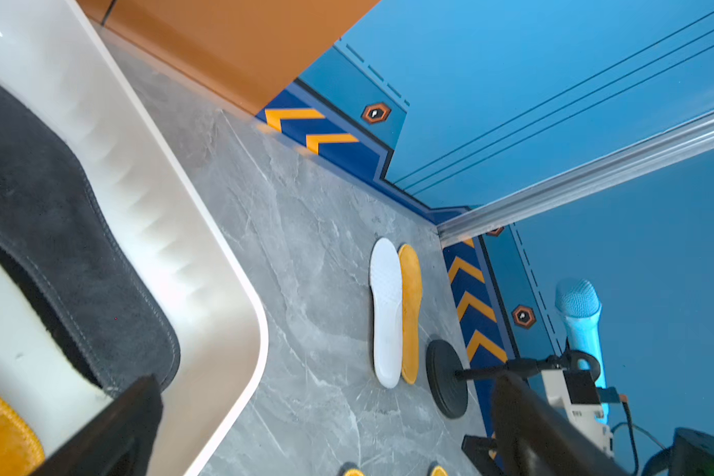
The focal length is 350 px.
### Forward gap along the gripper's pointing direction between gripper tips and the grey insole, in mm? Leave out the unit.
136

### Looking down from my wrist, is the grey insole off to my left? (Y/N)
Y.

